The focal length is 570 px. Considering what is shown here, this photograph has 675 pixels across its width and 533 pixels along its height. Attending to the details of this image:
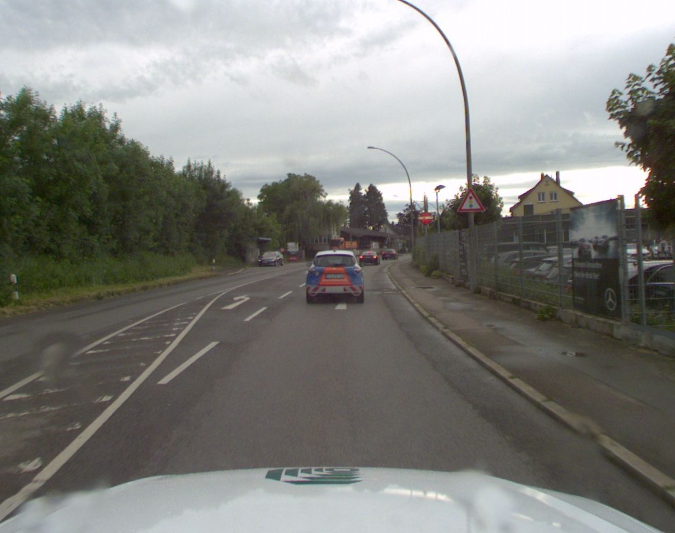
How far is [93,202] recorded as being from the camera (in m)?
26.6

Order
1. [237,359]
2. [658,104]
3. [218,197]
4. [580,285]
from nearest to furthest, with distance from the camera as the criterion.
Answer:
[237,359] < [580,285] < [658,104] < [218,197]

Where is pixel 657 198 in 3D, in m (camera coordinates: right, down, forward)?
(5.68, -1.22, 10.62)

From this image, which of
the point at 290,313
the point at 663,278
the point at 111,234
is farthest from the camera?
the point at 111,234

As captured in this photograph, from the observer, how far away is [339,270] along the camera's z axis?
1600cm

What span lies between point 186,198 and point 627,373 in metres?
37.6

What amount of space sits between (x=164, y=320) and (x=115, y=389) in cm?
642

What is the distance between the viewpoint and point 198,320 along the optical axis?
41.6 ft

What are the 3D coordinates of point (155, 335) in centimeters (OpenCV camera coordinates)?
(-334, 124, 1023)

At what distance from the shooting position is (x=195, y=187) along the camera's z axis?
4494cm

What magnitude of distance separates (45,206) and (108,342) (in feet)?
45.2

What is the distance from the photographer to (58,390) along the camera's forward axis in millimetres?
6205

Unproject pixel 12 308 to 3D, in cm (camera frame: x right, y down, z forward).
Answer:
(-894, 115, 1516)

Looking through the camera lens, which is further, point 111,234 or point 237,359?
point 111,234

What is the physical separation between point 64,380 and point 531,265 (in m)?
9.87

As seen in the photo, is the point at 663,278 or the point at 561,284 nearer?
the point at 663,278

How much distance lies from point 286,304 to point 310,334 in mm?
5685

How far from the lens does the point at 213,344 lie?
931cm

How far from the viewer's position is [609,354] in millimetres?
7737

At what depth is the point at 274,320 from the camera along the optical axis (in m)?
12.5

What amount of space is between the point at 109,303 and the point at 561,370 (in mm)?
14397

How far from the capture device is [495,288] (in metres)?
16.1
